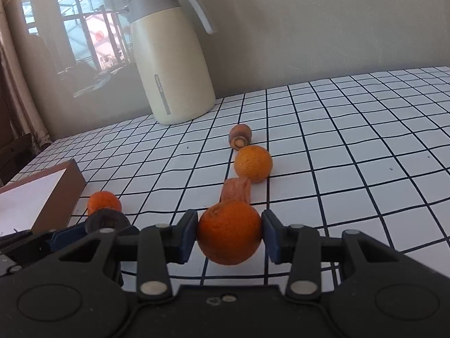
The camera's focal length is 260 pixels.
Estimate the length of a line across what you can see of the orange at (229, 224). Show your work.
True size ≈ 3.3 cm
Opposite edges: (229, 200), (229, 265)
Size in pixels = 265 - 200 = 65 px
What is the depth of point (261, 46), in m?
0.517
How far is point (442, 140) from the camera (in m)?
0.226
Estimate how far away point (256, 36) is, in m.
0.508
